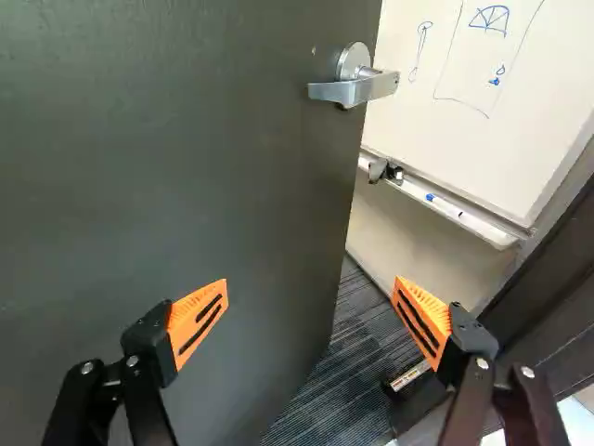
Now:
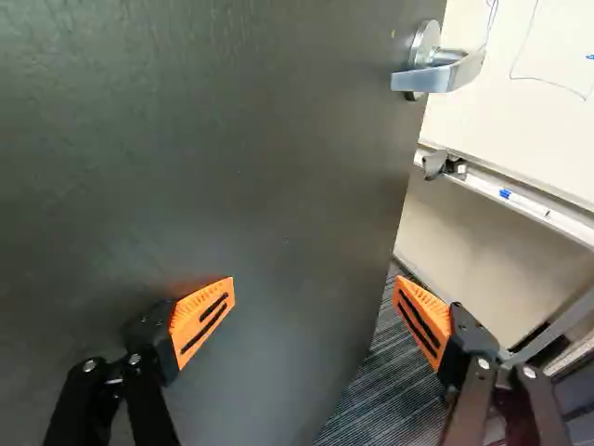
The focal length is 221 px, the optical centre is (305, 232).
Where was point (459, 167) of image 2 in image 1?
[398, 174]
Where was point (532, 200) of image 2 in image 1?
[450, 203]
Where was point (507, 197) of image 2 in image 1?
[431, 200]
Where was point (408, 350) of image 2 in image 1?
[356, 342]
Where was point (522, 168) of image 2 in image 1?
[443, 176]
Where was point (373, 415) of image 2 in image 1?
[318, 402]
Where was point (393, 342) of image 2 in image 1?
[343, 334]
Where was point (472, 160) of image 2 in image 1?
[408, 168]
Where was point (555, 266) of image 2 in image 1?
[475, 262]
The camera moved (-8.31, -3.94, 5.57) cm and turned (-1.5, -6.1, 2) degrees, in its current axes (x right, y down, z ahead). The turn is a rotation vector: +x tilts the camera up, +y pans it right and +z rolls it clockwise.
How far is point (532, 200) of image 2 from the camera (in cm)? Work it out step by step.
Match in image 1: (450, 203)
Lens distortion: too large to triangulate
Depth by eye ≈ 56.0 cm
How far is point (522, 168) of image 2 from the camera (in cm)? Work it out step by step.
Match in image 1: (443, 176)
Lens distortion: too large to triangulate
Depth by eye ≈ 56.7 cm
